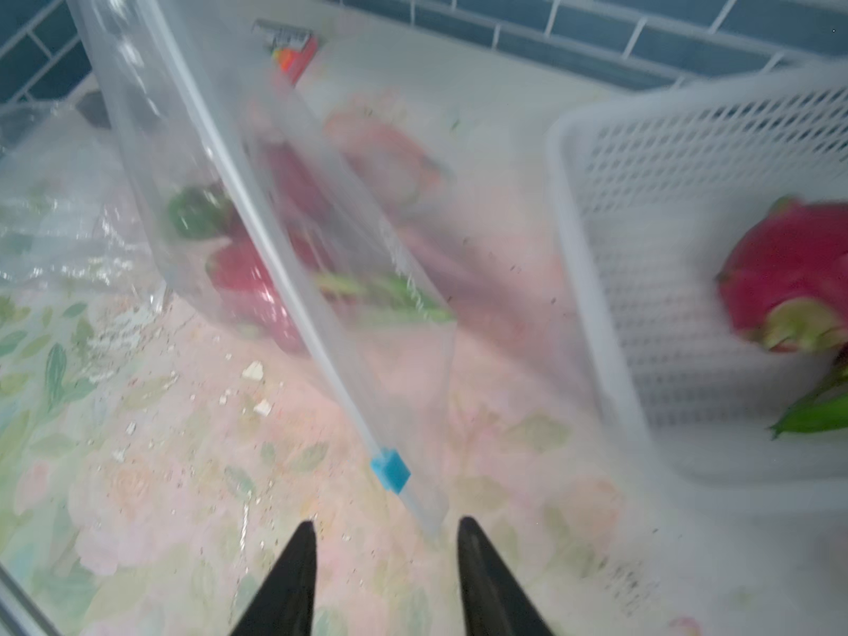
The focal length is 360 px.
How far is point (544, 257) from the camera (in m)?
0.356
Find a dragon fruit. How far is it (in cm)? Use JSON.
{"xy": [798, 279], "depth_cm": 23.1}
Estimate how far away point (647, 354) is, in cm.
31.0
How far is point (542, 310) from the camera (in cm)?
33.8
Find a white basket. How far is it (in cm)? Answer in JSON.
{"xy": [671, 166], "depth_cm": 31.6}
